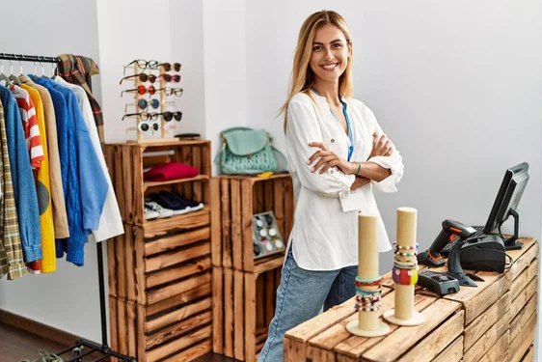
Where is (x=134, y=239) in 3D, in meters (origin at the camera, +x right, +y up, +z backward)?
(-0.70, -0.30, -2.89)

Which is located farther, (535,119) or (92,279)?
(92,279)

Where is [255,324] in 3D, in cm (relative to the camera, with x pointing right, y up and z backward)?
(-9, -79, -310)

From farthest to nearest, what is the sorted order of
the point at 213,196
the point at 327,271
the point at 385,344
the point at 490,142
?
1. the point at 213,196
2. the point at 490,142
3. the point at 327,271
4. the point at 385,344

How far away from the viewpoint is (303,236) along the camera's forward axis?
217 cm

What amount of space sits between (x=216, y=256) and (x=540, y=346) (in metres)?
1.71

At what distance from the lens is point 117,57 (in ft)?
10.0

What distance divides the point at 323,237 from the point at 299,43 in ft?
2.53

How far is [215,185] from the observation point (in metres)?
3.16

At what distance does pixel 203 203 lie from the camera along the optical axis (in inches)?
128

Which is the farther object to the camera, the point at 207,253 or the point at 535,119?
the point at 207,253

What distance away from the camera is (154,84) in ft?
10.7

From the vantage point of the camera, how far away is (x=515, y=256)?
2286 mm

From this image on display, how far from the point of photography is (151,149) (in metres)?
3.16

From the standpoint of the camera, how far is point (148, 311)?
2.93 metres

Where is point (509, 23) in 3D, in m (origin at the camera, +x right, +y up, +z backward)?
(1.08, 0.71, -2.54)

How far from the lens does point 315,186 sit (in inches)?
82.3

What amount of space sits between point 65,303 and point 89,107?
4.61ft

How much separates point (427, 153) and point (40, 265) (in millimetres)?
1908

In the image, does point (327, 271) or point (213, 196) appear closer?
point (327, 271)

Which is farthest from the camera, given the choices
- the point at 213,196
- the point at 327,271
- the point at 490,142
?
the point at 213,196

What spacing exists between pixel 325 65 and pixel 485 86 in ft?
2.97

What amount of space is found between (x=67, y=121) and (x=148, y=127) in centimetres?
51
